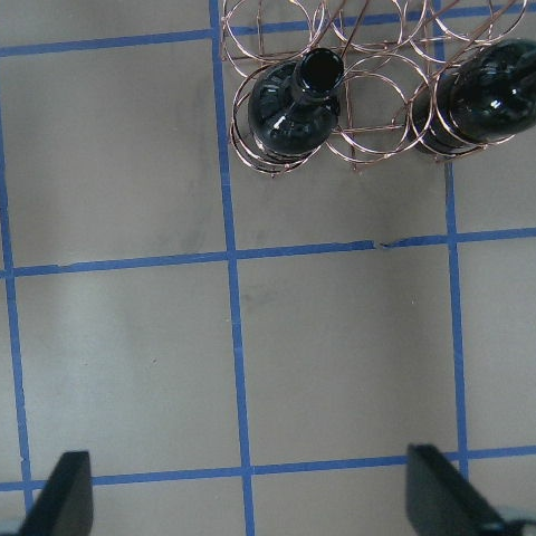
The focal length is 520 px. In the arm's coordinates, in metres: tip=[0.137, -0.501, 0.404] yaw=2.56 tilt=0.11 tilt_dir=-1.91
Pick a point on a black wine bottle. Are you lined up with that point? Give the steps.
Black wine bottle: pixel (503, 89)
Where the gripper would land: (229, 326)
Error right in the image ≈ 0.202 m
Error up in the image ≈ 0.190 m
Image right, in the arm's axes = (cos(yaw), sin(yaw)) = (cos(2.56), sin(2.56)) = (-0.836, 0.549)
Image up, in the arm's axes = (-sin(yaw), cos(yaw)) = (-0.549, -0.836)
Move = error right · image right + error up · image up = 0.202 · (-0.836, 0.549) + 0.190 · (-0.549, -0.836) = (-0.273, -0.048) m
Target = tip + move = (0.137, -0.501) + (-0.273, -0.048) = (-0.136, -0.549) m
Distance to move = √((-0.273)² + (-0.048)²) = 0.277 m
Lined up (within 0.02 m)? 0.277 ≥ 0.02, so no
